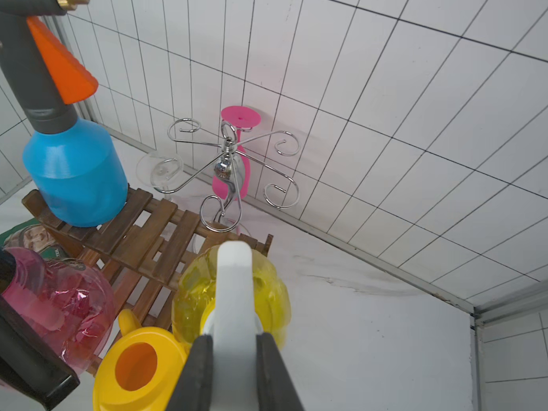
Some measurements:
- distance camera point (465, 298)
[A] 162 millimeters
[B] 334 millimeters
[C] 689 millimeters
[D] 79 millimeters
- [C] 689 millimeters
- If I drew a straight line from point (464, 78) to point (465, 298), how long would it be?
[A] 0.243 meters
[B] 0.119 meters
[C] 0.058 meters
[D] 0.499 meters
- [D] 0.499 meters
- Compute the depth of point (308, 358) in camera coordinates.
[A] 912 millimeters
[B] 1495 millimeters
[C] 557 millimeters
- [C] 557 millimeters
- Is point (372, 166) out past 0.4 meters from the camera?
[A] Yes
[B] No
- [A] Yes
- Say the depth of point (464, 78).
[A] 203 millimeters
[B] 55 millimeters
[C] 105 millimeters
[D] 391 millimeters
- [D] 391 millimeters
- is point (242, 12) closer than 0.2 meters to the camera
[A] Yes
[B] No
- [B] No
